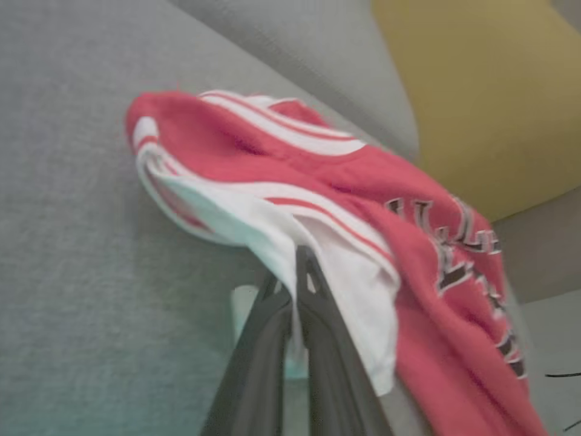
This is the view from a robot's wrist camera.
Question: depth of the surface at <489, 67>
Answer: It's about 61.7 cm away.

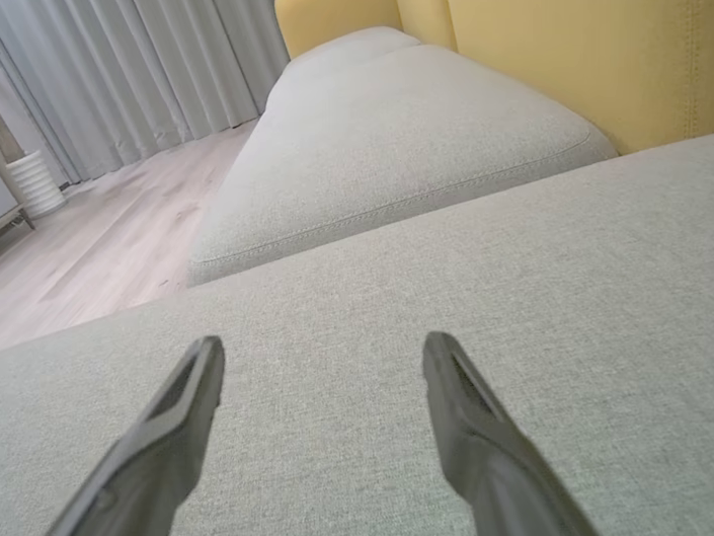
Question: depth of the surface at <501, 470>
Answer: It's about 7.2 cm away.

